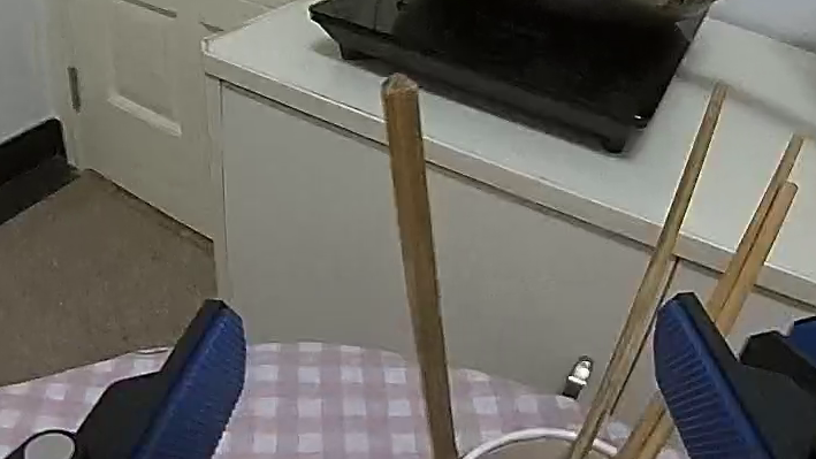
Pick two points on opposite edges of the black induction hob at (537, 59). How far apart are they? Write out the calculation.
True size ~ 28.1 cm
Edge pixels: (311, 15), (668, 85)
Apparent size = sqrt((668 - 311)**2 + (85 - 15)**2) = 364 px
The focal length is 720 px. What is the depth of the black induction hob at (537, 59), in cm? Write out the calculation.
Depth = focal length * true size / apparent size = 720 * 28.1 / 364 = 55.6 cm
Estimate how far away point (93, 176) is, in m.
1.609
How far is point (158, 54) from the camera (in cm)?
134.8
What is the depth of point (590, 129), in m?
0.495
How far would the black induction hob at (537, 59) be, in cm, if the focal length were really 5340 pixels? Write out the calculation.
Depth = focal length * true size / apparent size = 5340 * 28.1 / 364 = 412.2 cm
